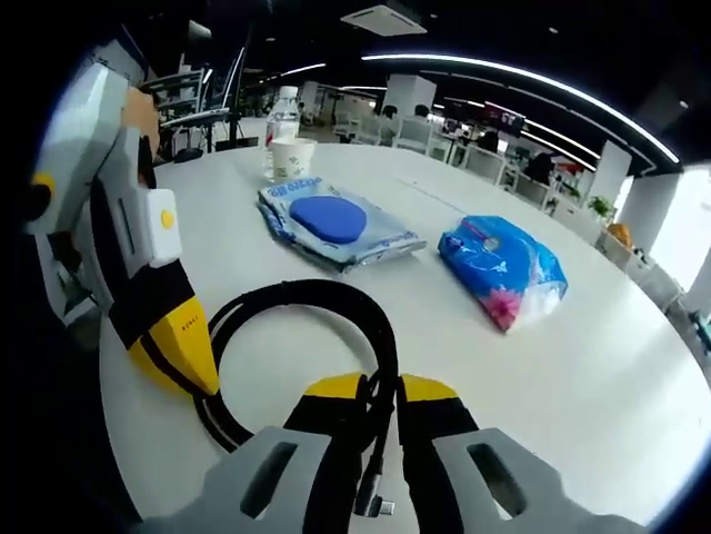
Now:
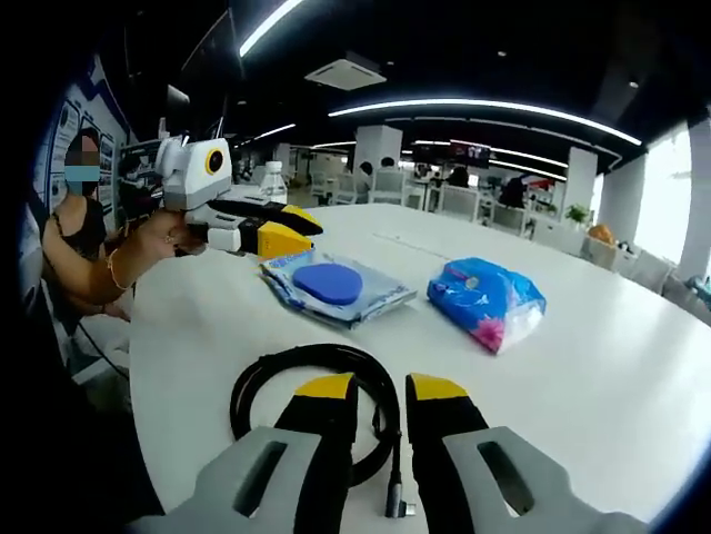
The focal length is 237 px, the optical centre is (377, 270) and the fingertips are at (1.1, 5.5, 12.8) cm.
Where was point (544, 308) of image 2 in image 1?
[563, 293]
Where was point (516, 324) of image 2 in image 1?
[533, 303]
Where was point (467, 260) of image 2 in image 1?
[489, 218]
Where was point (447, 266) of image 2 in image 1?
[465, 220]
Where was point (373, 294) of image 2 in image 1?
[376, 236]
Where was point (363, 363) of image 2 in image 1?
[360, 305]
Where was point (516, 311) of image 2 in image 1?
[536, 288]
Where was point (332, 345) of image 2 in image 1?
[326, 281]
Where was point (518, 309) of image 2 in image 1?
[538, 287]
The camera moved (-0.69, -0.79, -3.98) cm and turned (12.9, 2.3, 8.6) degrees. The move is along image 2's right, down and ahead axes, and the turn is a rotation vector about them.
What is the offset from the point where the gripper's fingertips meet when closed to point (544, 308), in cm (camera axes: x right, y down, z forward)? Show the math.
In image 1: (563, 293)
Lens distortion: too large to triangulate
Depth by eye ≈ 25.3 cm
Right of the camera ≈ 22.0 cm
Down from the camera ≈ 5.0 cm
Offset = (right, down, depth) − fingertips = (22.0, 5.0, 25.3) − (1.1, 5.5, 12.8) = (20.9, -0.5, 12.5) cm
Between the fingers? no
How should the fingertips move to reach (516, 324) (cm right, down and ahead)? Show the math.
In image 1: (533, 303)
Lens distortion: too large to triangulate
Depth by eye ≈ 22.3 cm
Right of the camera ≈ 15.1 cm
Down from the camera ≈ 5.9 cm
Offset = (right, down, depth) − fingertips = (15.1, 5.9, 22.3) − (1.1, 5.5, 12.8) = (14.0, 0.4, 9.5) cm
Between the fingers? no
